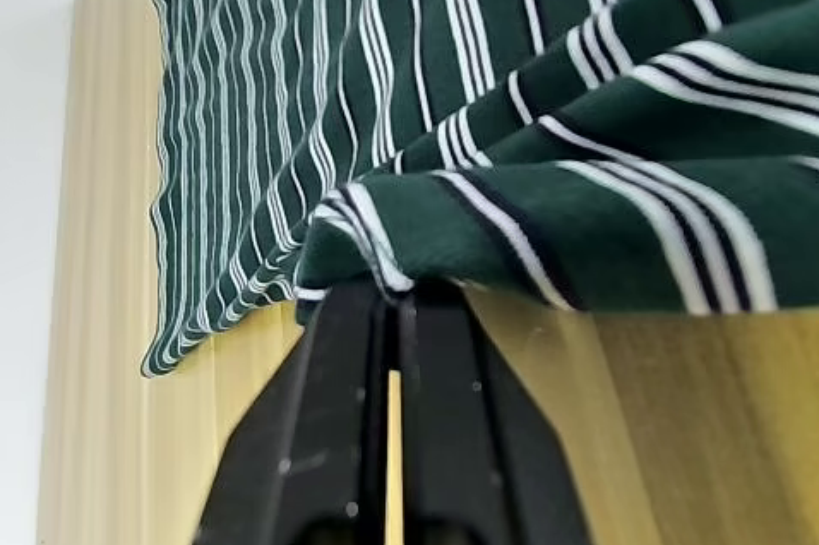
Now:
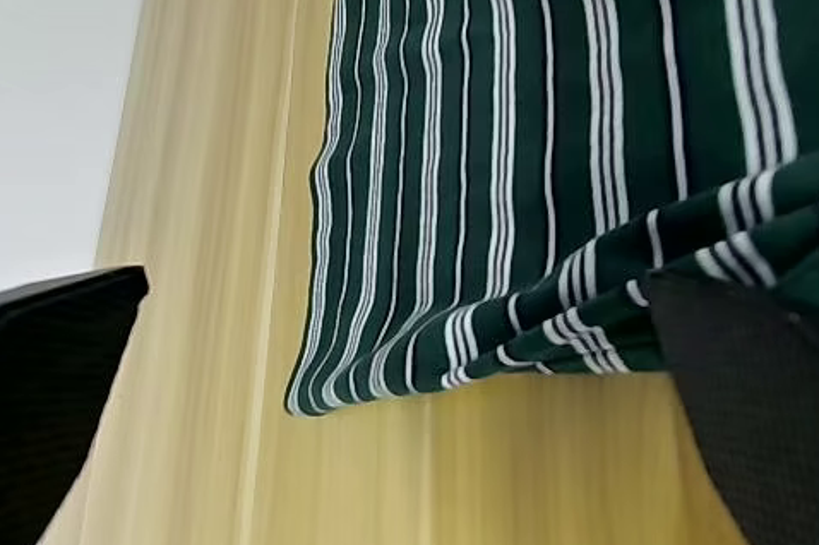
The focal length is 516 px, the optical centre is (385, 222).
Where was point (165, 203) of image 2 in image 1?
[86, 261]
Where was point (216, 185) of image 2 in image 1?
[112, 236]
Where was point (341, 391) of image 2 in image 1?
[172, 351]
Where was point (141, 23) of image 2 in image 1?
[62, 116]
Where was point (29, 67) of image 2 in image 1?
out of view
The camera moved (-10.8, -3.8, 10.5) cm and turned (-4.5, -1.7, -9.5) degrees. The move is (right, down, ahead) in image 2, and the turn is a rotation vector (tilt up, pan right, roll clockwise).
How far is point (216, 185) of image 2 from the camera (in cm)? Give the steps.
Same point in image 1: (112, 236)
Lens distortion: small
With the camera's turn undone = (112, 236) rotated by (4.5, 1.7, 9.5) degrees = (135, 152)
Disparity in x = 135 - 216 = -81 px
Pixels from centre = 135 - 385 = -250 px
Depth = (focal length * move right - pixels from centre * move ahead) / disparity = (516 * (-10.8) - (-250) * 10.5) / (-81) = (-5572.8 - (-2625)) / (-81) = -2947.8 / (-81) = 36.4 cm
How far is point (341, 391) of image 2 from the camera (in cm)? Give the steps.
Same point in image 1: (172, 351)
Lens distortion: small
With the camera's turn undone = (172, 351) rotated by (4.5, 1.7, 9.5) degrees = (178, 273)
Disparity in x = 178 - 341 = -163 px
Pixels from centre = 178 - 385 = -207 px
Depth = (focal length * move right - pixels from centre * move ahead) / disparity = (516 * (-10.8) - (-207) * 10.5) / (-163) = (-5572.8 - (-2173.5)) / (-163) = -3399.3 / (-163) = 20.9 cm
